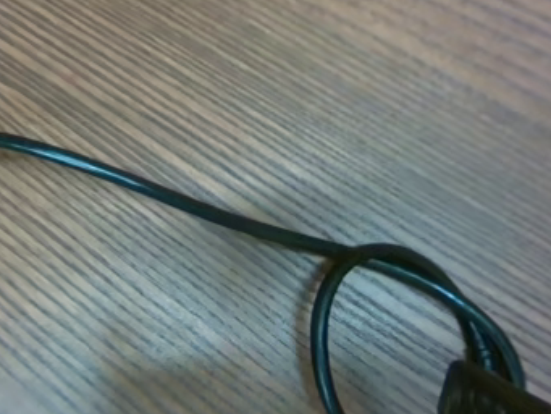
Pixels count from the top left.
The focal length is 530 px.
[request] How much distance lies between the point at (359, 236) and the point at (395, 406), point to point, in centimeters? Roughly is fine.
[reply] I get 6 centimeters.
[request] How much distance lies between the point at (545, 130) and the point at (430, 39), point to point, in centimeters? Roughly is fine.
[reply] I get 5 centimeters.
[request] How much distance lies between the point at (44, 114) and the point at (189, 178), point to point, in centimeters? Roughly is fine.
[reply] I get 6 centimeters.
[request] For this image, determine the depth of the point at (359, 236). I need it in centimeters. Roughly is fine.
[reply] The camera is 19 centimeters from the point at (359, 236).
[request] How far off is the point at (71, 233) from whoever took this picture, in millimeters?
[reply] About 180 millimeters from the camera.
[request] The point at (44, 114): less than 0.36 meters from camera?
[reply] yes
